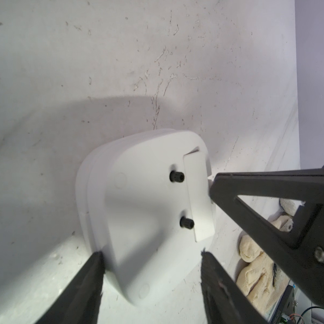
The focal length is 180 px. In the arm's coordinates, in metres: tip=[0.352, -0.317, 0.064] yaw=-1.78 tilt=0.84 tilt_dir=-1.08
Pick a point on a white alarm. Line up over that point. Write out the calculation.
White alarm: pixel (137, 202)
Spot straight below the gripper: (149, 258)
Gap right in the picture ≈ -0.008 m
Gap up in the picture ≈ 0.030 m
Picture right, in the arm's axes = (cos(yaw), sin(yaw)) = (cos(-1.78), sin(-1.78)) = (-0.208, -0.978)
Picture up, in the arm's axes = (-sin(yaw), cos(yaw)) = (0.978, -0.208)
Move = gap right * picture right + gap up * picture up = -0.008 * (-0.208, -0.978) + 0.030 * (0.978, -0.208) = (0.031, 0.002) m
Target = tip + move = (0.352, -0.317) + (0.031, 0.002) = (0.383, -0.315) m
Distance to move = sqrt(0.031^2 + 0.002^2) = 0.031 m
Already lined up (within 0.02 m)? 0.031 >= 0.02, so no
